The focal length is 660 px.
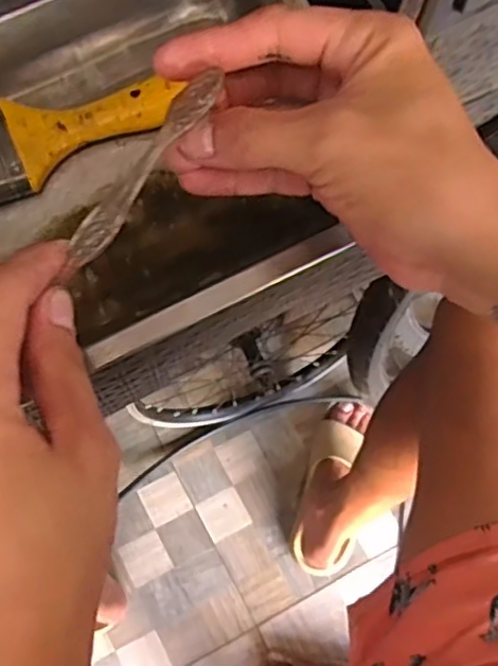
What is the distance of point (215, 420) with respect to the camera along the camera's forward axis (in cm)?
103.3

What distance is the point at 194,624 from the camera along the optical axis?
96.7 centimetres

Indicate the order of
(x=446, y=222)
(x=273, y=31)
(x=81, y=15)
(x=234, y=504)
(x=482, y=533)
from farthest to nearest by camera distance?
(x=234, y=504), (x=482, y=533), (x=81, y=15), (x=273, y=31), (x=446, y=222)

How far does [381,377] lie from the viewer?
2.868 feet

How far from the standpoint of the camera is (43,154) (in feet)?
1.166

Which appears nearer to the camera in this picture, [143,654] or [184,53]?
[184,53]

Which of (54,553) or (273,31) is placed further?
(273,31)

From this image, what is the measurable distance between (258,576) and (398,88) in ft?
2.884

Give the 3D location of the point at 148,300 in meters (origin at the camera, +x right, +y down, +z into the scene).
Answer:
(-0.054, -0.017, 0.358)

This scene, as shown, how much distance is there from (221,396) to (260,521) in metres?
0.208

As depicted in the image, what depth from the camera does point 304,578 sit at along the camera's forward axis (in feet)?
3.284

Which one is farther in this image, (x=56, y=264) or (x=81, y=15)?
(x=81, y=15)

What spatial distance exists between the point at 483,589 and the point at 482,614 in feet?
0.060

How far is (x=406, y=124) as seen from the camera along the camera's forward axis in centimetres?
25.2

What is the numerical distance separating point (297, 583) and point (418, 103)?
883mm

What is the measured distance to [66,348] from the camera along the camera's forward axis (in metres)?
0.248

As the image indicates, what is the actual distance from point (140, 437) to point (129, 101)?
2.492 feet

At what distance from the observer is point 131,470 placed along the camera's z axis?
3.410ft

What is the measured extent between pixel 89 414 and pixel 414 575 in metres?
0.389

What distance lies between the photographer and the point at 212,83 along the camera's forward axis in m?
0.271

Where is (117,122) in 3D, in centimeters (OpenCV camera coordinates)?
(-7.1, -11.2, 36.6)

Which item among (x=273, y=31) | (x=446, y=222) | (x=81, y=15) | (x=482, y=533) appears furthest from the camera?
(x=482, y=533)

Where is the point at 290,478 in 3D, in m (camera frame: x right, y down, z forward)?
(0.067, 0.237, 1.047)
